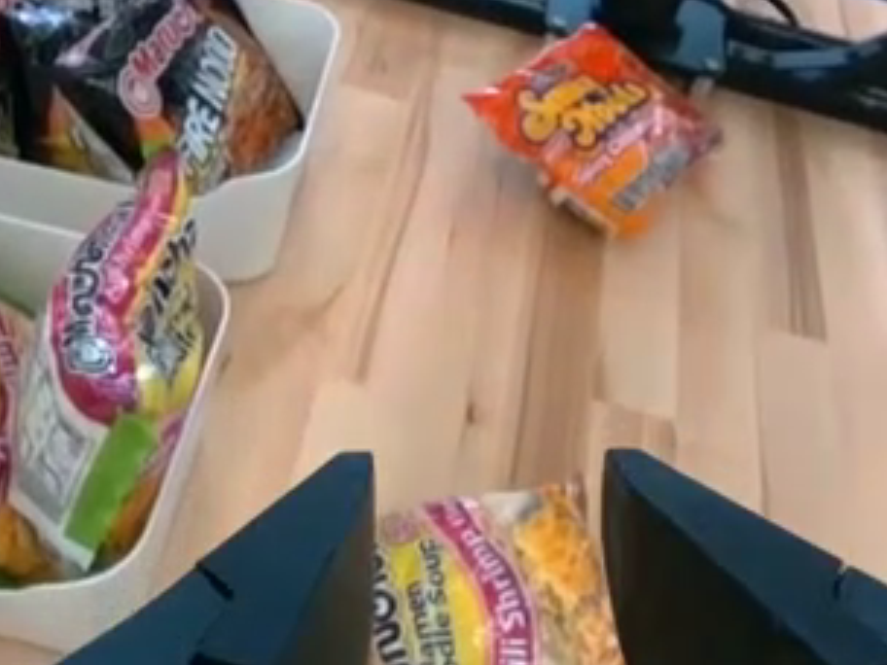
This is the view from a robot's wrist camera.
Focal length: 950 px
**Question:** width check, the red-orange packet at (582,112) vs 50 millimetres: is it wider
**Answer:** Yes.

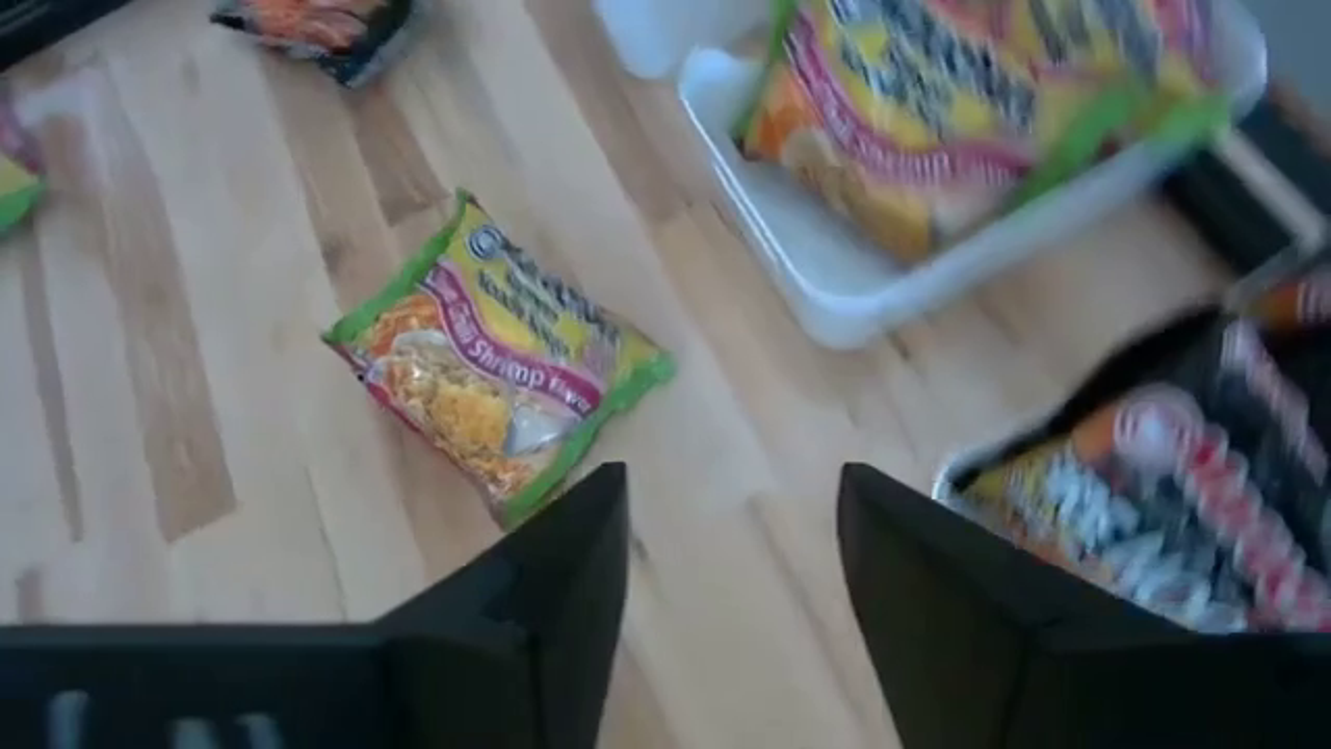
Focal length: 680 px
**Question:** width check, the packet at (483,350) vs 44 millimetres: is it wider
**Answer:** Yes.

